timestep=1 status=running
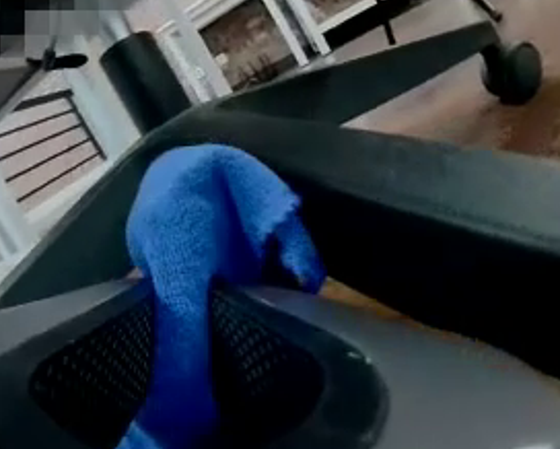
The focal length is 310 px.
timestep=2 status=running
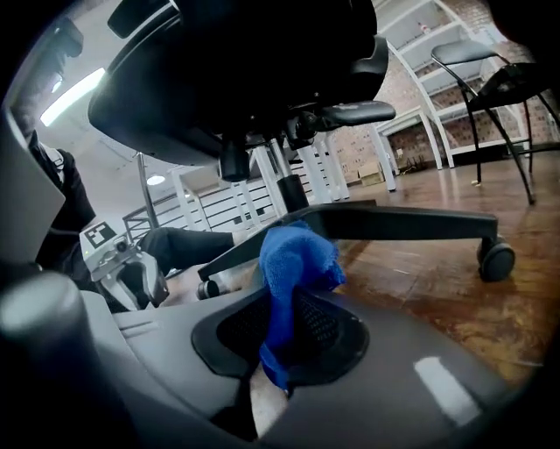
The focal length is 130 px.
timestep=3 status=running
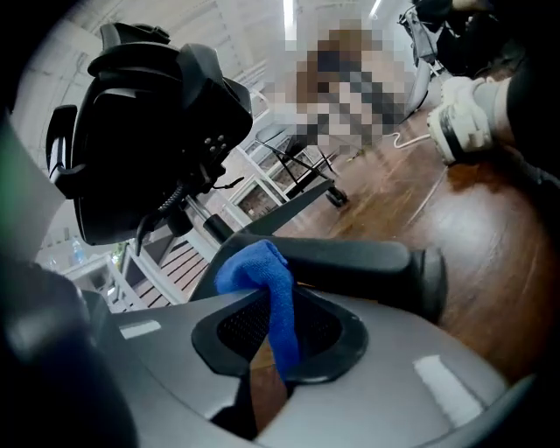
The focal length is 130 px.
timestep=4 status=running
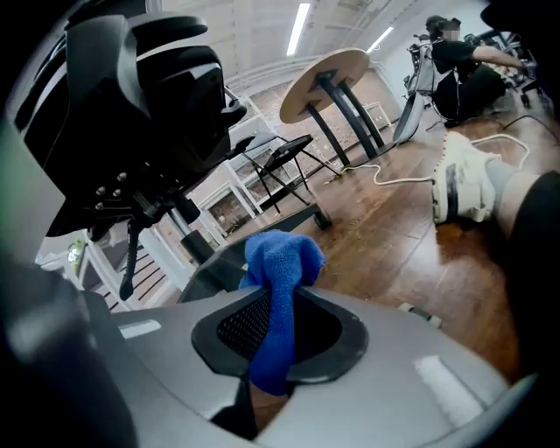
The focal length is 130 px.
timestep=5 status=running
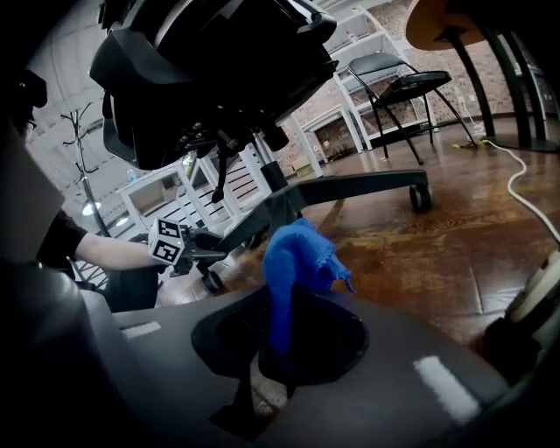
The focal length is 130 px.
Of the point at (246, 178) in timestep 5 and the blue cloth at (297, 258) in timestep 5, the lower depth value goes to the blue cloth at (297, 258) in timestep 5.
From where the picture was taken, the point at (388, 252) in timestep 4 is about 0.205 m away.
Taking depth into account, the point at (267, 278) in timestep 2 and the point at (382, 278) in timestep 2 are 0.238 m apart.
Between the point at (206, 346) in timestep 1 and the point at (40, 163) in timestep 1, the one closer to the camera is the point at (206, 346) in timestep 1.
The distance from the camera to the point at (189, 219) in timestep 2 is 0.899 m.
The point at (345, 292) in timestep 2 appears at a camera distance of 0.217 m.
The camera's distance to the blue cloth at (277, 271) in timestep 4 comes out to 0.095 m.
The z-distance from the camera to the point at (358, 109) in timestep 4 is 0.917 m.
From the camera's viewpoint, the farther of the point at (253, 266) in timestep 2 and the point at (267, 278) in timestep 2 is the point at (253, 266) in timestep 2.
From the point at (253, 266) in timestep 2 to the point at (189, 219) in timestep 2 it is 0.750 m.
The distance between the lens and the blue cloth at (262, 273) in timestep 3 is 0.100 m.
